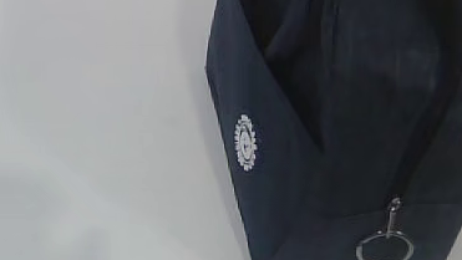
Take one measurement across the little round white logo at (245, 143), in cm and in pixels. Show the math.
Actual size ≈ 3.3 cm
Opposite edges: (243, 114), (248, 170)
Apparent size = √((248 − 243)² + (170 − 114)²) = 56 px
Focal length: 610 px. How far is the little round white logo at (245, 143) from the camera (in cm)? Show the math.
Depth = focal length × actual size / apparent size = 610 × 3.3 / 56 = 35.9 cm
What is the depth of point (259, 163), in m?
0.343
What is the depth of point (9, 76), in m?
0.480
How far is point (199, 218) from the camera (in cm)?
40.2
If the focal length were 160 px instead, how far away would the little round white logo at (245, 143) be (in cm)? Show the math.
Depth = focal length × actual size / apparent size = 160 × 3.3 / 56 = 9.4 cm
